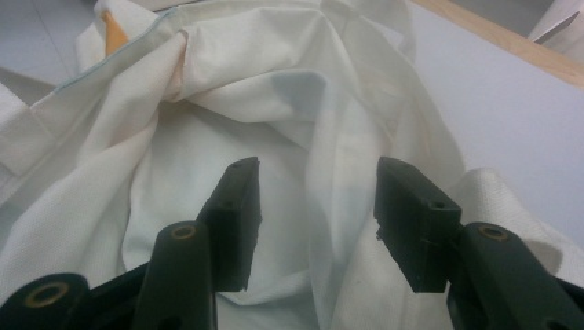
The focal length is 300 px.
[request] Estimate the camera's range to pixel (291, 264).
[reply] 16.8cm
[request] Estimate the camera's range to pixel (188, 162).
[reply] 19.6cm
[request] Estimate the camera's range to pixel (561, 41).
[reply] 158.1cm
[request] Estimate the camera's range to pixel (121, 25).
[reply] 21.0cm
[request] Estimate the camera's range to pixel (328, 96).
[reply] 16.3cm
